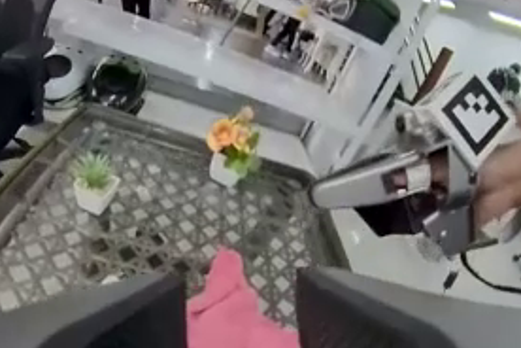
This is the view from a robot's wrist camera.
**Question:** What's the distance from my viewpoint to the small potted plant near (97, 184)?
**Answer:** around 0.390 m

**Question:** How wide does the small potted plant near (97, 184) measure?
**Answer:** around 0.072 m

